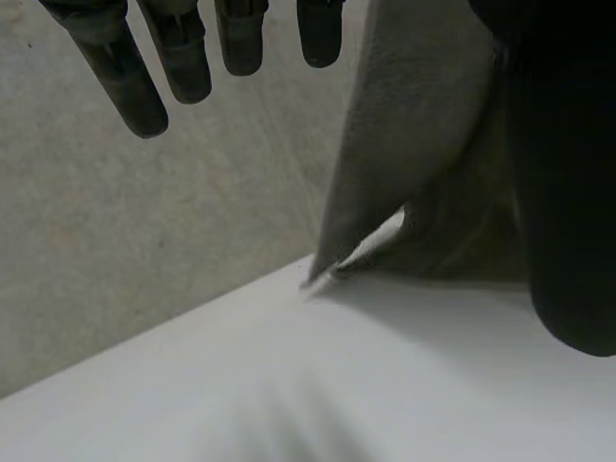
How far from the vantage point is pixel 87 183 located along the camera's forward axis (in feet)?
2.024

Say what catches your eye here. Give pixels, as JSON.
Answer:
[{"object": "towel", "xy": [410, 137]}]

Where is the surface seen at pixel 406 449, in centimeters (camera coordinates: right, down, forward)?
(5.3, 11.9, 25.3)

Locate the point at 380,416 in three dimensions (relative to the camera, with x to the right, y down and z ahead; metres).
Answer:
(0.045, 0.114, 0.287)

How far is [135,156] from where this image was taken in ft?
2.069

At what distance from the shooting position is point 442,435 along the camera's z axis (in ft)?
0.822

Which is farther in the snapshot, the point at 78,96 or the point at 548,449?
the point at 78,96

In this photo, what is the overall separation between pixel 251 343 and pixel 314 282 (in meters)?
0.133

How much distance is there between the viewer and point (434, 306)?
39.9 centimetres

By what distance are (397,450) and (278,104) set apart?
0.526 meters

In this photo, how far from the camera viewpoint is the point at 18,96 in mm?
584

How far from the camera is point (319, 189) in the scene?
0.712m

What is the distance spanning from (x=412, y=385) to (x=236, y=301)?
1.190 ft

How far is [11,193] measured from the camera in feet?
1.947

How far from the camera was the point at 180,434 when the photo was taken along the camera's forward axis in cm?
35.5

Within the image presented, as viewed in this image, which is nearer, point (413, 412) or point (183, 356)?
point (413, 412)

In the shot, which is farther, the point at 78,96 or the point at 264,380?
the point at 78,96

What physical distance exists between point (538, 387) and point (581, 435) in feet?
0.141
